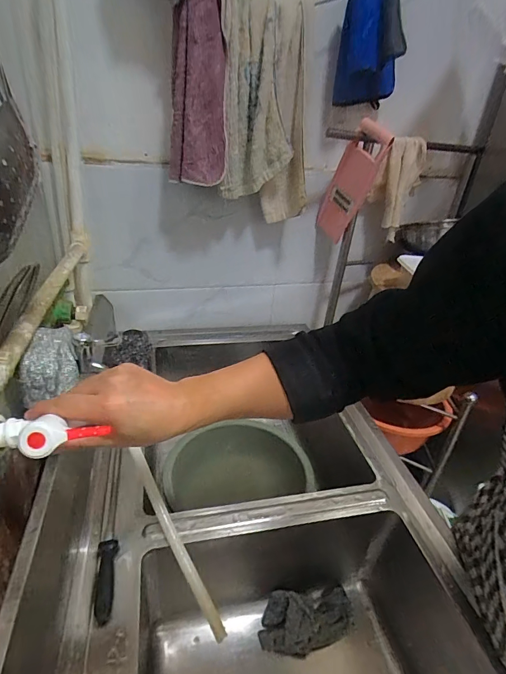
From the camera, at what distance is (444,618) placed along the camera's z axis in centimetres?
66.6

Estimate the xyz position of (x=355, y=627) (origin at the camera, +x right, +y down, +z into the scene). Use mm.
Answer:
(188, 534, 678)

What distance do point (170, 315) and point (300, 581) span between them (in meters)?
0.706

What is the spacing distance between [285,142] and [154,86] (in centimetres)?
34.1

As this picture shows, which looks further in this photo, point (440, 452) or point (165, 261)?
point (440, 452)

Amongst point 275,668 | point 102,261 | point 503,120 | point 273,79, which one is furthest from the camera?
point 503,120

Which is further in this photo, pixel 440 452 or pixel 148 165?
pixel 440 452

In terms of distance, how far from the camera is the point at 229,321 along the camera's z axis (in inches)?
43.50

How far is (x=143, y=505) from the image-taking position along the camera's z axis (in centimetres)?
57.8

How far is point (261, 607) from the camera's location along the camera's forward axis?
67.6 centimetres

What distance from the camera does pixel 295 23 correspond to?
0.683 metres

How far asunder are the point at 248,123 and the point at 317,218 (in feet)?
1.074

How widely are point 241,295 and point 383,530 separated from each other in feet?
2.247

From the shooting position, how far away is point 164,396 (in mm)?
377

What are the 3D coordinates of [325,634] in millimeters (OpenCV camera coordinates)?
(129, 534, 661)

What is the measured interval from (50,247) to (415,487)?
34.02 inches

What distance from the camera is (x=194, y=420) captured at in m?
0.381

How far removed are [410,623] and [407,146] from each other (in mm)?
1006

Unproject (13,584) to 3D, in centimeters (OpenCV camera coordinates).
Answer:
(-24.9, 25.7, 37.9)

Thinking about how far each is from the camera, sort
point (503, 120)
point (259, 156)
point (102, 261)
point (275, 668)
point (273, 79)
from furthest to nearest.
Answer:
1. point (503, 120)
2. point (102, 261)
3. point (259, 156)
4. point (273, 79)
5. point (275, 668)

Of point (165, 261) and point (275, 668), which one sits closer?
point (275, 668)

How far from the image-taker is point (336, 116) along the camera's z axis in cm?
82.4

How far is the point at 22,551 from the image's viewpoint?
40.0 centimetres
